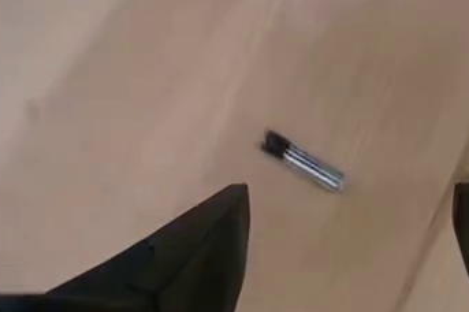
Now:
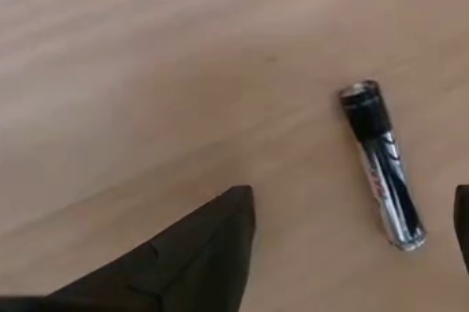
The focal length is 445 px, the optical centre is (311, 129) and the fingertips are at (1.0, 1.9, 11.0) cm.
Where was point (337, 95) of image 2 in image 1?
[256, 144]
